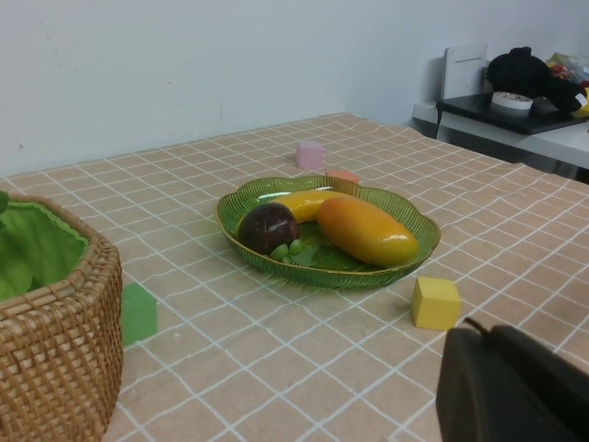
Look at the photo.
The picture puts the yellow cube seen at 434,302 at a depth of 0.521 meters.
The actual distance between the yellow cube seen at 434,302 and pixel 534,125 is close to 0.978 meters.
Comparing pixel 143,363 with pixel 534,125, the nearer to the camera is pixel 143,363.
distance from pixel 538,36 to pixel 284,86 is roughly 1.183 meters
Looking through the camera, pixel 30,107 is about 0.743 meters away.
Relative to the camera, pixel 516,21 sits at a depth of 1.701 meters.
The actual distance between pixel 30,107 and pixel 145,94 is close to 0.182 meters.
